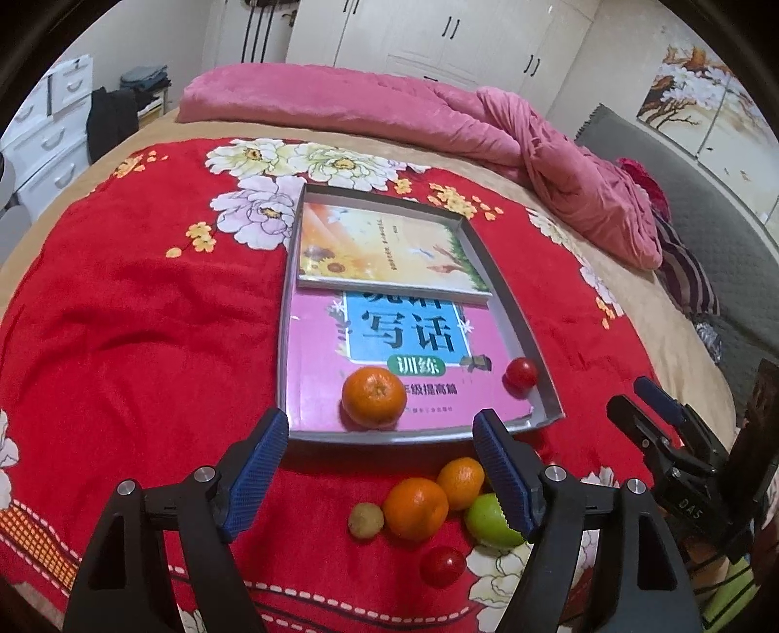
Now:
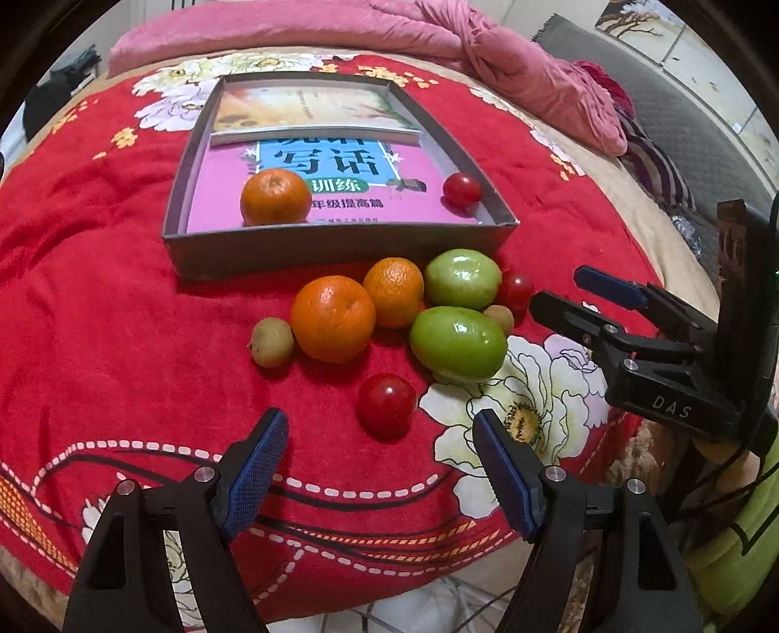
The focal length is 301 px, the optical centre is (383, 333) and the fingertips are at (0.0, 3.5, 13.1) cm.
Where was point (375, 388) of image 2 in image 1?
[439, 559]
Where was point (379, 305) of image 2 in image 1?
[450, 499]
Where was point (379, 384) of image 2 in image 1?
[442, 556]
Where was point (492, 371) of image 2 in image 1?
[519, 542]
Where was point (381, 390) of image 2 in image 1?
[444, 561]
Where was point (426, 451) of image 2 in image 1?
[463, 593]
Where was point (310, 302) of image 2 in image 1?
[405, 504]
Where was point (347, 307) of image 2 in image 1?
[432, 511]
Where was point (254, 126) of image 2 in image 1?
[342, 274]
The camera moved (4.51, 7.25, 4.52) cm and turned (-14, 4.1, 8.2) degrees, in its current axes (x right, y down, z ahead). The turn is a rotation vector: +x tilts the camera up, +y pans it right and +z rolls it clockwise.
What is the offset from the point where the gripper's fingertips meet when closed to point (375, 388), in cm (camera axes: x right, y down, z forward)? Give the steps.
In image 1: (439, 559)
Lens distortion: too large to triangulate
Depth by eye ≈ 13.6 cm
Right of the camera = (x - centre x) · depth / focal length = (375 - 383) · 13.6 / 301 = -0.4 cm
Down from the camera = (y - centre y) · depth / focal length = (388 - 333) · 13.6 / 301 = 2.5 cm
Offset = (right, down, depth) - fingertips = (-0.4, 2.5, 13.6) - (0.0, 3.5, 13.1) = (-0.4, -1.0, 0.5) cm
If I closed now, would that point be between the fingertips? maybe
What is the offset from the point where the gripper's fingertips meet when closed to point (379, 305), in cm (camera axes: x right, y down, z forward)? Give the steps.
In image 1: (450, 499)
Lens distortion: too large to triangulate
Depth by eye ≈ 15.2 cm
Right of the camera = (x - centre x) · depth / focal length = (379 - 383) · 15.2 / 301 = -0.2 cm
Down from the camera = (y - centre y) · depth / focal length = (305 - 333) · 15.2 / 301 = -1.4 cm
Offset = (right, down, depth) - fingertips = (-0.2, -1.4, 15.2) - (0.0, 3.5, 13.1) = (-0.2, -4.9, 2.1) cm
If I closed now, would that point be between the fingertips? no
